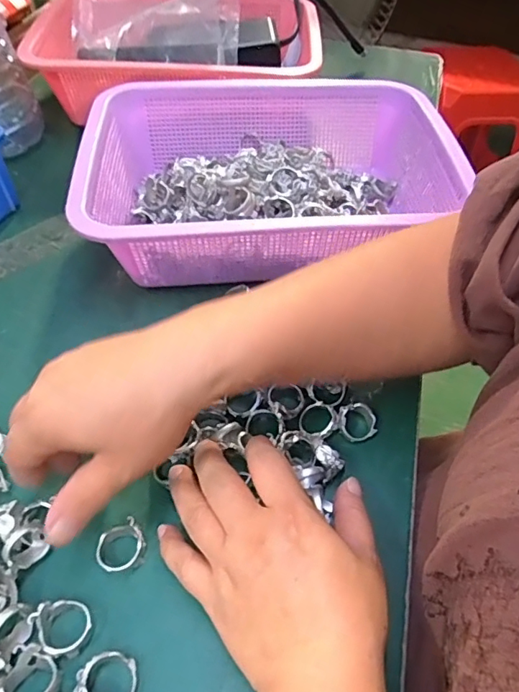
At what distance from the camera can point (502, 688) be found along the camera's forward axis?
0.544 ft

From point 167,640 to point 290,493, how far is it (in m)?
0.101

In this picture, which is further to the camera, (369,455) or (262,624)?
(369,455)

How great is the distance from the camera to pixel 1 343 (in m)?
0.382

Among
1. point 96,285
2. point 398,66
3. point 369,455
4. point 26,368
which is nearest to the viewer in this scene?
point 369,455

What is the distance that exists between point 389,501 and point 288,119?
1.223 ft

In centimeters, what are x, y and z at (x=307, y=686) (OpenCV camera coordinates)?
(1.9, 13.6, 19.5)

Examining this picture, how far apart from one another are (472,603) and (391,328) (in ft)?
0.446

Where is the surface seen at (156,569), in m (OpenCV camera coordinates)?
(-0.056, 0.124, 0.277)

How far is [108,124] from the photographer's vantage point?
443mm

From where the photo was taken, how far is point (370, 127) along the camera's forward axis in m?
0.498

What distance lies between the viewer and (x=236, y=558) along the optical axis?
0.231 meters

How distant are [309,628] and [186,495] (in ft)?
0.308

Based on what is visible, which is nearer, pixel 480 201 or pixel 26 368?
pixel 480 201

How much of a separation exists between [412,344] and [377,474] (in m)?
0.091

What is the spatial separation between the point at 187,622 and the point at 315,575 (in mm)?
86

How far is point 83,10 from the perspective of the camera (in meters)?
0.568

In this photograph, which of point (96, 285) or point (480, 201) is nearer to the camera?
point (480, 201)

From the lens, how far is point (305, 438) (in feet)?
1.047

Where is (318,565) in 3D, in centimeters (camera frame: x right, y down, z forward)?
(2.7, 9.9, 22.1)

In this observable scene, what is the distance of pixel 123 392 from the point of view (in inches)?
9.01

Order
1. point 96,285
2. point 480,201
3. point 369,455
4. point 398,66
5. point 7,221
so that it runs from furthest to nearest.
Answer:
point 398,66 > point 7,221 > point 96,285 > point 369,455 > point 480,201

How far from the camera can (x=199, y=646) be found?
25.4 cm
